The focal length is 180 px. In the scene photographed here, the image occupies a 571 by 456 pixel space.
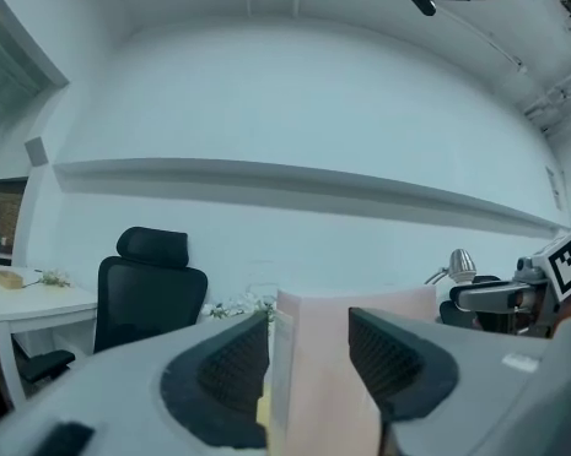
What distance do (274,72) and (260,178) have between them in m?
0.65

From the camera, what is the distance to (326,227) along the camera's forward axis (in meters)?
0.89

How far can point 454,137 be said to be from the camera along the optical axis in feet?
2.76

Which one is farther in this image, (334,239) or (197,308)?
(334,239)

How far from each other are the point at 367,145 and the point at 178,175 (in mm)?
995

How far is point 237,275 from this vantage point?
2.777 ft

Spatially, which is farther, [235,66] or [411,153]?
[235,66]

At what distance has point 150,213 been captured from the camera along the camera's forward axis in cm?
89.2

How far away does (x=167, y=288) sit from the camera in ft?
2.37

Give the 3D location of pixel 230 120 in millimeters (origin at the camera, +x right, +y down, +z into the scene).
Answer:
(-278, -523, 820)

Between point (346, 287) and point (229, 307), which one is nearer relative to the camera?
point (229, 307)

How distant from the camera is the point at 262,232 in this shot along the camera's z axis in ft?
2.90

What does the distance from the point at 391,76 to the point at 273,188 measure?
112.8 centimetres

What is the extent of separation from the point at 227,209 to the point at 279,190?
0.892ft

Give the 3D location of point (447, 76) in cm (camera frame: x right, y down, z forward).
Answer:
(139.3, -134.4, 97.8)

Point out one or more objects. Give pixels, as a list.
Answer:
- box (317,428)

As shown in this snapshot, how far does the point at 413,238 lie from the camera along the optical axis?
2.899ft

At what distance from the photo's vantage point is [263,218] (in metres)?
0.90
